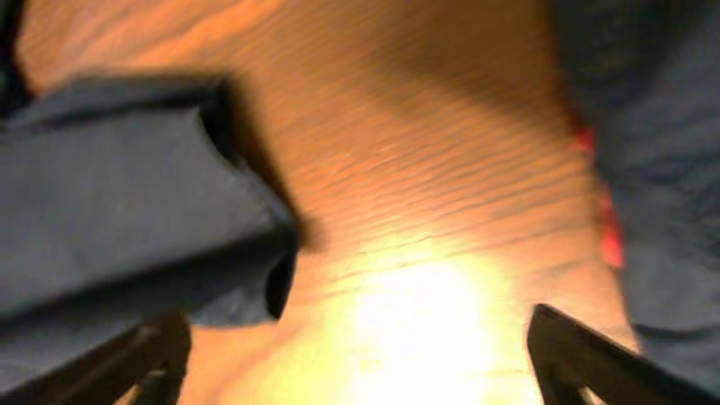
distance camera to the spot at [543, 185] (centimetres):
18
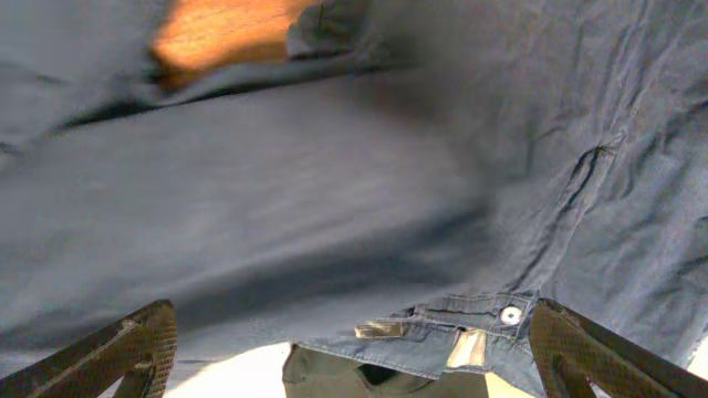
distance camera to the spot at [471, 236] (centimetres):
29
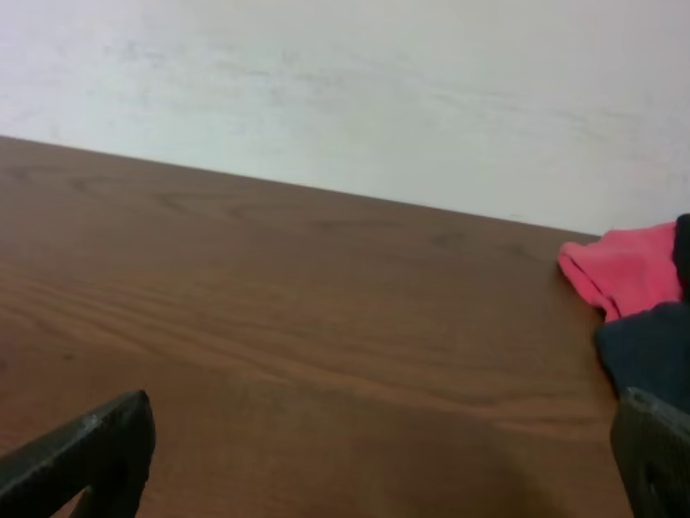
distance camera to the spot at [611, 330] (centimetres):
36
